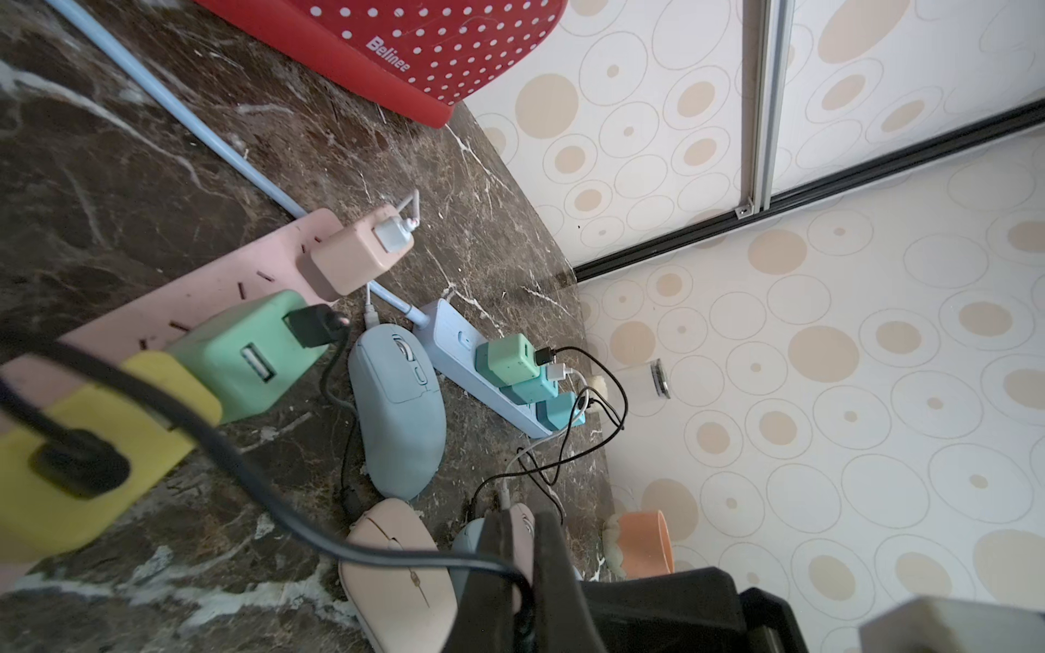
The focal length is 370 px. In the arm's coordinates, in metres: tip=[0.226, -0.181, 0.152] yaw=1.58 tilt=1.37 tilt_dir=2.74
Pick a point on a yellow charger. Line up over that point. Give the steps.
Yellow charger: at (153, 457)
Spot straight below the gripper: (200, 563)
Gap right in the image ≈ -0.057 m
Gap up in the image ≈ 0.013 m
Image right, in the arm's axes = (cos(yaw), sin(yaw)) = (cos(1.58), sin(1.58)) = (-0.009, 1.000)
Image up, in the arm's axes = (-sin(yaw), cos(yaw)) = (-1.000, -0.009)
Move = gap right × image right + gap up × image up = -0.057 × (-0.009, 1.000) + 0.013 × (-1.000, -0.009) = (-0.012, -0.057) m
New position = tip + move = (0.226, -0.181) + (-0.012, -0.057) = (0.214, -0.238) m
Distance to move = √((-0.012)² + (-0.057)²) = 0.058 m
Lined up already (within 0.02 m)? 0.058 ≥ 0.02, so no
